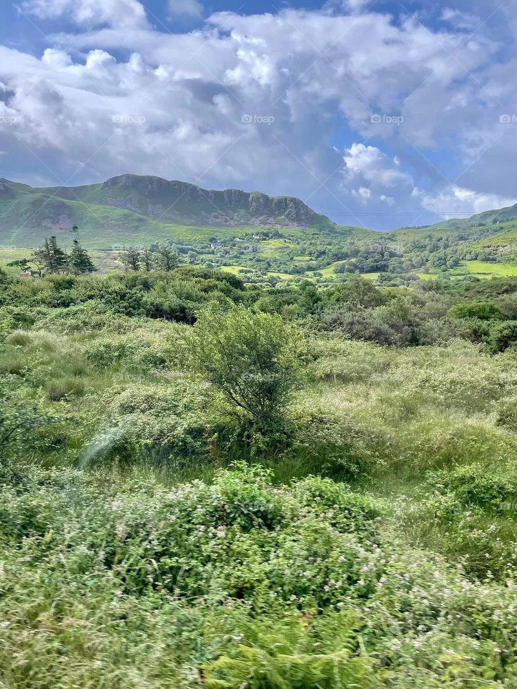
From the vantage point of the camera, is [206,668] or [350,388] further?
[350,388]

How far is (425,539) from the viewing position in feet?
16.5

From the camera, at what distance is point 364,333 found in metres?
23.4

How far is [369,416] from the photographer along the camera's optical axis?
972cm

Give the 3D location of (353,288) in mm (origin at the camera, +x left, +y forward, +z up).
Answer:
(-6541, 30021, 3869)

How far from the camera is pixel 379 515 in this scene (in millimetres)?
5376

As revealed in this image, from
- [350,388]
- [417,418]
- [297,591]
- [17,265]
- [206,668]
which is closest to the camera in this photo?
[206,668]

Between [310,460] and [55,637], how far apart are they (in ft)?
18.5

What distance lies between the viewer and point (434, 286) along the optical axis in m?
37.2

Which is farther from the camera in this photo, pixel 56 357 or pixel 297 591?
pixel 56 357

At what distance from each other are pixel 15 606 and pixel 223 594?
1.39 metres

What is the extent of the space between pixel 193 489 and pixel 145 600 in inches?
73.7

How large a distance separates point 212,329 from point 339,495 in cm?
495

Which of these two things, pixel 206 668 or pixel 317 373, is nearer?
pixel 206 668

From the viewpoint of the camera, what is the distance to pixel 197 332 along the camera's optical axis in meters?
9.63

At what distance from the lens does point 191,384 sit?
34.6 feet

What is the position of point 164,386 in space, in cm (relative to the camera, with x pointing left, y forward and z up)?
(238, 1078, -106)

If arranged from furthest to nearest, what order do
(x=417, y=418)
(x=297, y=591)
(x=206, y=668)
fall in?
(x=417, y=418) > (x=297, y=591) > (x=206, y=668)

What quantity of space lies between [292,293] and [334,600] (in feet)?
101

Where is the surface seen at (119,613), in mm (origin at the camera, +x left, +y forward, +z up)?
(927, 2865, -1791)

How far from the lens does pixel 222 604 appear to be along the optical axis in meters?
3.38

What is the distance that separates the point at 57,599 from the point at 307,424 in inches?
258

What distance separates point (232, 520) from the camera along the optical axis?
461 centimetres
